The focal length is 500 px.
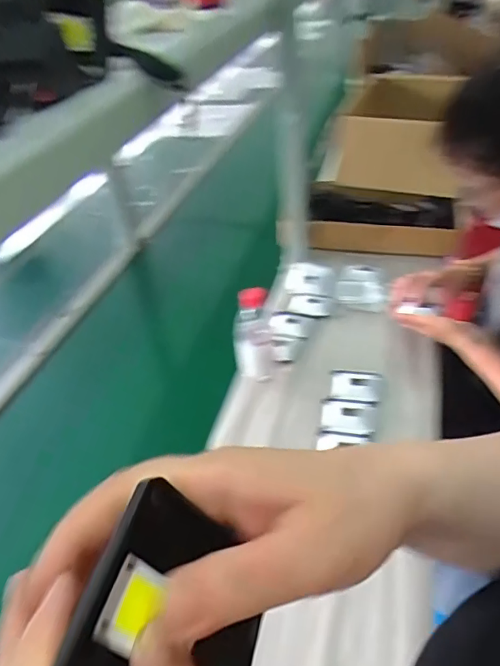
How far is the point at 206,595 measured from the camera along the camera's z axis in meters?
0.15

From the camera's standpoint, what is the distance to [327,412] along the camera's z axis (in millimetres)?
819

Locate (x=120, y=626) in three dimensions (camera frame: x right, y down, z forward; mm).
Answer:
(-41, 93, 158)

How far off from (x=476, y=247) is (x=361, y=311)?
40.7 centimetres

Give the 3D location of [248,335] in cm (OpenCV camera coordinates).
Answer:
(-0.2, 0.5, 87.6)

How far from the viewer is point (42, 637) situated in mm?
139

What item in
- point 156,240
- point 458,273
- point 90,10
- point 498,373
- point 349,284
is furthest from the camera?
point 156,240

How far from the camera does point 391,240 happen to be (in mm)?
1185

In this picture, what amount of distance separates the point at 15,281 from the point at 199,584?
129.8 centimetres

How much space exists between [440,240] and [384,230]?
0.464ft

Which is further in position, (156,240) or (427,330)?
(156,240)

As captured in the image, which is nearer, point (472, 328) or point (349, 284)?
point (472, 328)

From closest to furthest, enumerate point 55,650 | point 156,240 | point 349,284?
point 55,650, point 349,284, point 156,240

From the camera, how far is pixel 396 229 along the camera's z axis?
45.81 inches

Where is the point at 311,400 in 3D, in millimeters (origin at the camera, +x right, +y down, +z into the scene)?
(105, 114, 840)

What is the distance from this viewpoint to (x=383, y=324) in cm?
92.4

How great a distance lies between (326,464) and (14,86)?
34.4cm

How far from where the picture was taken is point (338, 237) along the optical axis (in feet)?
3.86

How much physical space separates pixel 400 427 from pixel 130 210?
1.03 metres

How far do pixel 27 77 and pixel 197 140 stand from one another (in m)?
1.60

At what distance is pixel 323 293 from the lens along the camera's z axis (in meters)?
1.06

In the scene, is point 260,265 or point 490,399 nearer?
point 490,399

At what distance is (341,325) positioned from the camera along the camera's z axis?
100.5 cm
